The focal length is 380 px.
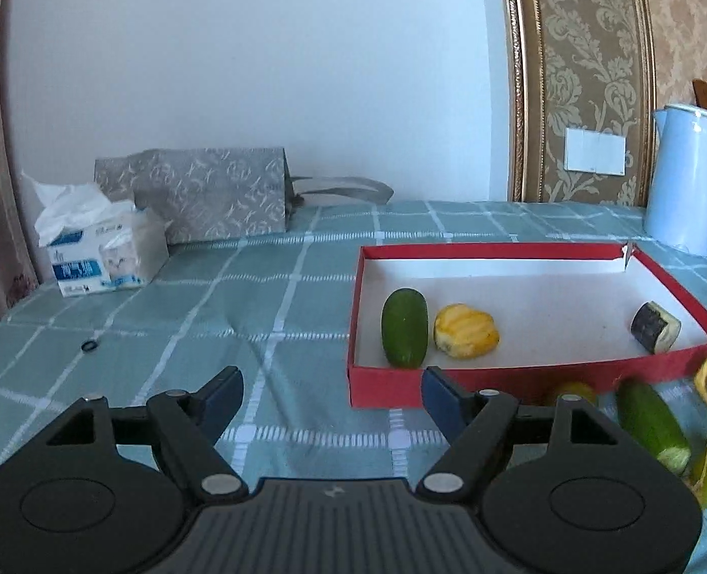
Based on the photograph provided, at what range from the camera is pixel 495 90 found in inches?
26.08

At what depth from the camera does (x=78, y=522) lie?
0.040 metres

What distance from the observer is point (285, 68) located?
666 millimetres

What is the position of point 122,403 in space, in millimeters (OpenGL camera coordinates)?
(-163, -84, -223)

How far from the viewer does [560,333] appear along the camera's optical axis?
0.911 ft

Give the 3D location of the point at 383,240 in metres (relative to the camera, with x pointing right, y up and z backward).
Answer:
(0.037, 0.057, -0.466)

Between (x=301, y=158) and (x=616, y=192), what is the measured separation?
2.337ft

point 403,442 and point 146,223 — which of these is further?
point 146,223

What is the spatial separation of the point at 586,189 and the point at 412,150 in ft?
1.297

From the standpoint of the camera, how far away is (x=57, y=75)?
61.1 cm

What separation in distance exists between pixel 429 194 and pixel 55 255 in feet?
2.292

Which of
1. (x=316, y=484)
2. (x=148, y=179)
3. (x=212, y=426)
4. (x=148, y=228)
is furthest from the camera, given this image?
(x=148, y=179)

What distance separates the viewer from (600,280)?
1.128 ft

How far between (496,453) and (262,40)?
80.7 centimetres

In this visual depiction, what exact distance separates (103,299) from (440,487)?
42.2 cm

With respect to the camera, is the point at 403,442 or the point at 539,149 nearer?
the point at 403,442

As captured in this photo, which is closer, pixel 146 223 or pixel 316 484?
pixel 316 484

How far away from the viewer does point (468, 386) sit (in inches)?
8.24

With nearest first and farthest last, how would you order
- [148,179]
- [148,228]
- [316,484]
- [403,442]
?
[316,484]
[403,442]
[148,228]
[148,179]

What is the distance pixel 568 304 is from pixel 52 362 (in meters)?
0.475

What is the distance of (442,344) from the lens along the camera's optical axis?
0.850 feet

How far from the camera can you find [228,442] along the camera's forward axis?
0.659 feet

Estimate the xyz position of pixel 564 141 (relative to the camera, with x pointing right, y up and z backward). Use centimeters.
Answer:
(43.4, 29.4, -64.7)
